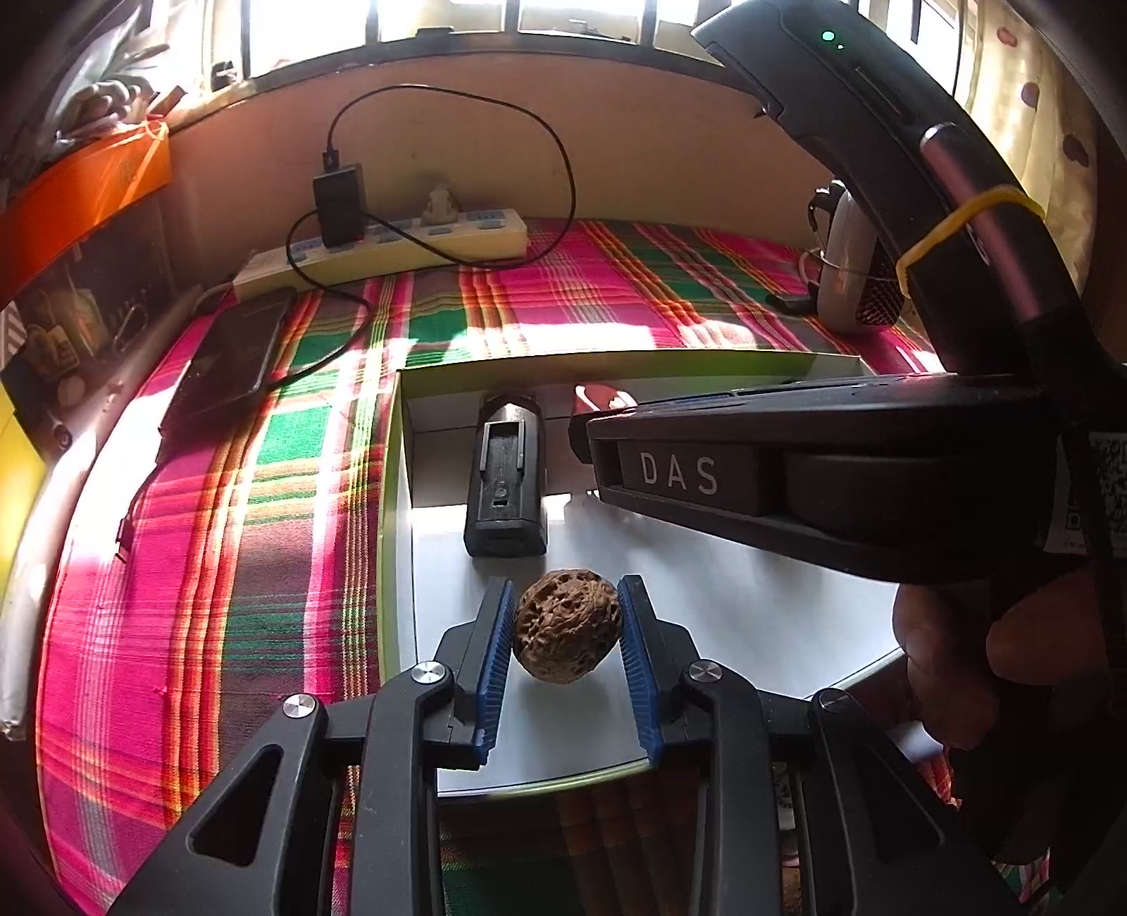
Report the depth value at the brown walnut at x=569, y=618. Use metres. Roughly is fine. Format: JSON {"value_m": 0.10}
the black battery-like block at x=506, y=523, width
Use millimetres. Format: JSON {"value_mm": 26}
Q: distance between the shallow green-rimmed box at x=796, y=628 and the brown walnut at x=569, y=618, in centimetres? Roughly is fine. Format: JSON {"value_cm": 9}
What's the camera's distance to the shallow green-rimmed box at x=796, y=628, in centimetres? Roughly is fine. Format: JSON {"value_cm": 14}
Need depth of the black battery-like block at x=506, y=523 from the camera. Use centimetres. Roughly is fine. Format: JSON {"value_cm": 13}
